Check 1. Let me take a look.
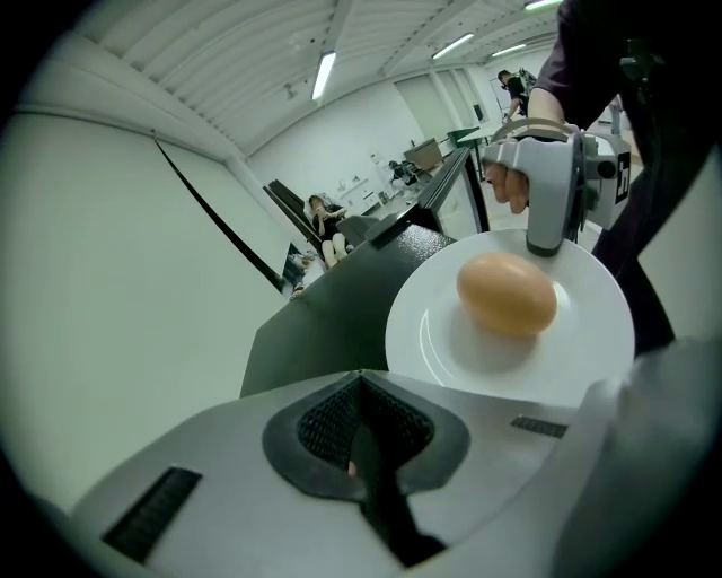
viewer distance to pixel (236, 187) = 201 centimeters
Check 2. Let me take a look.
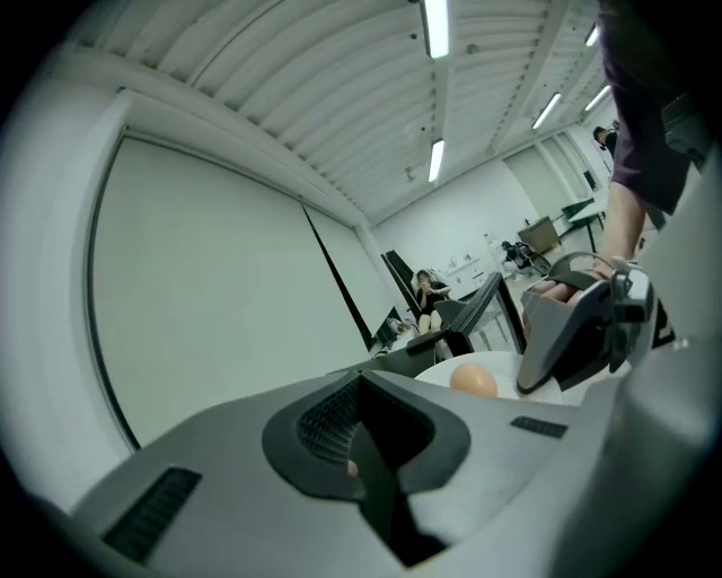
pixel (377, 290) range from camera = 289 centimeters
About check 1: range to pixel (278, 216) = 290 centimeters
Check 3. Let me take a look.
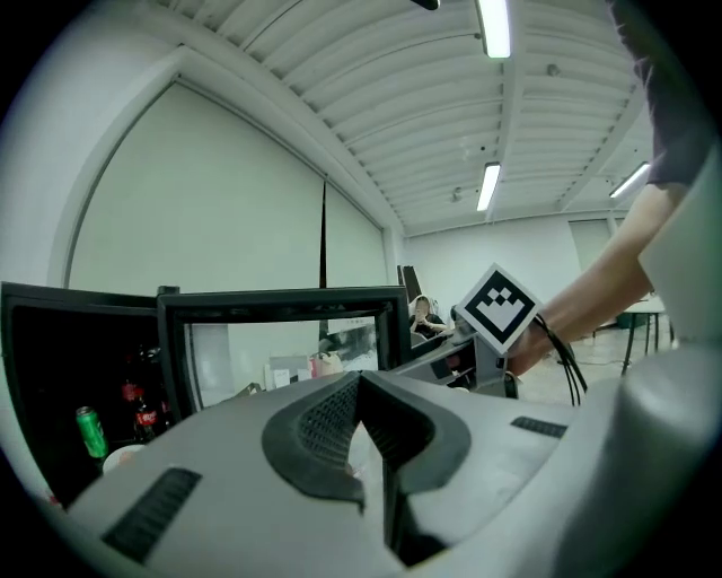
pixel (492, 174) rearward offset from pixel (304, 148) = 21 centimeters
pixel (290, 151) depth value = 138 centimeters
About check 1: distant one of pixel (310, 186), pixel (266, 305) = pixel (310, 186)
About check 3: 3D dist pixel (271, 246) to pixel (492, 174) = 271 centimeters
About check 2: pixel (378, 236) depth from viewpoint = 447 centimeters
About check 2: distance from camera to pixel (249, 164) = 113 centimeters
